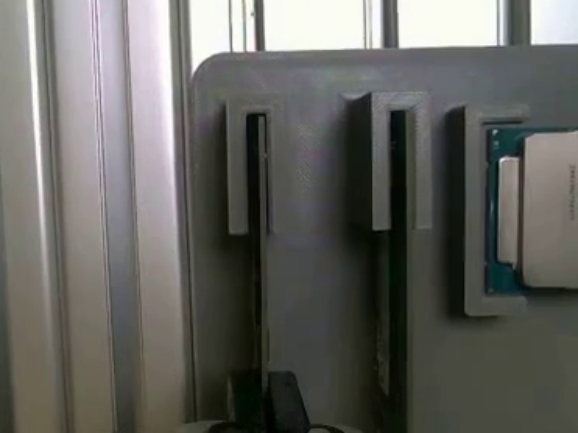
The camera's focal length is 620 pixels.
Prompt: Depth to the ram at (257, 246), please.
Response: Roughly 0.16 m.

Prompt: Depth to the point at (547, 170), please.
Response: Roughly 0.17 m.

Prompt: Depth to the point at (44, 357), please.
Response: Roughly 0.18 m.

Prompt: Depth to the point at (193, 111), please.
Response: Roughly 0.18 m.

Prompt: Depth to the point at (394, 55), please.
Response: Roughly 0.18 m.

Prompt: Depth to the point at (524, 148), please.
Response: Roughly 0.17 m.

